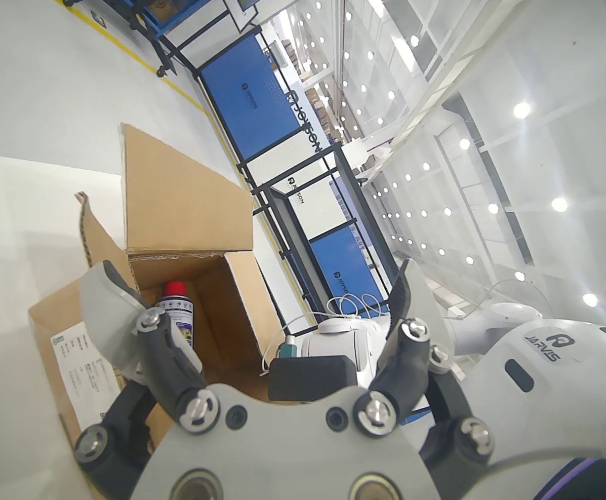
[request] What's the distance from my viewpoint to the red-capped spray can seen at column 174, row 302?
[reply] Looks like 35.0 cm.
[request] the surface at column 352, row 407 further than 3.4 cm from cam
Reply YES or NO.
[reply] YES
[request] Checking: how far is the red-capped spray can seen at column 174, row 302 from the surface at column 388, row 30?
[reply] Roughly 524.4 cm.
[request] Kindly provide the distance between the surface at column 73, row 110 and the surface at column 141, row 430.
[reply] 174.3 cm
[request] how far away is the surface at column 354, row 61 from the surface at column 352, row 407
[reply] Close to 621.5 cm.
